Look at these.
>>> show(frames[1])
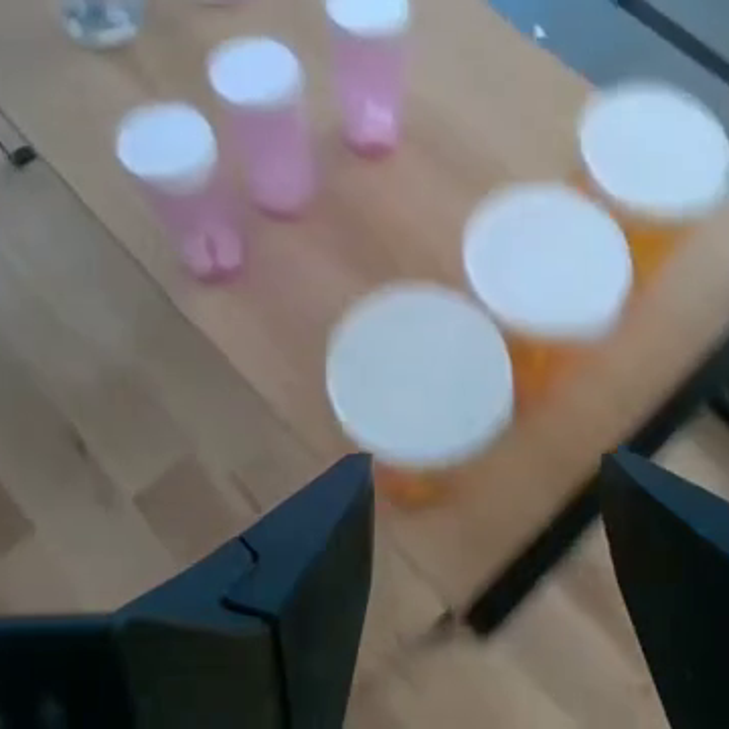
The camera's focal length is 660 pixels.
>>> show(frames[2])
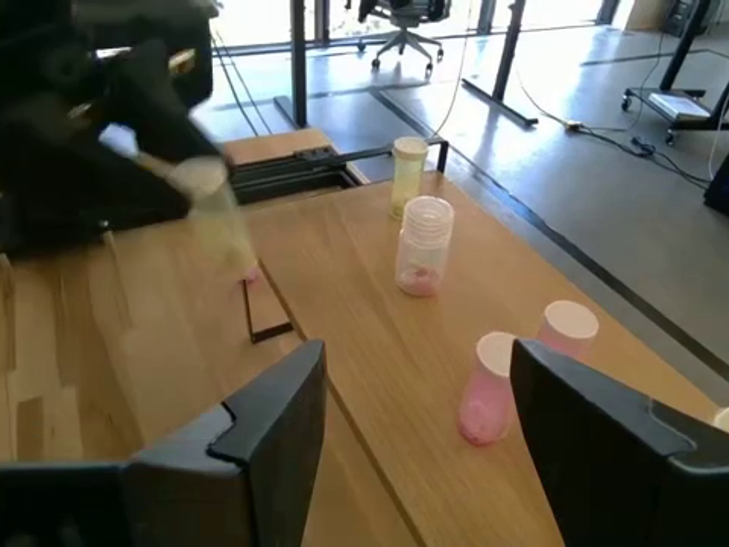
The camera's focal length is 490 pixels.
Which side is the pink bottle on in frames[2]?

right

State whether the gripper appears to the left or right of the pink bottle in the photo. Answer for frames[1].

right

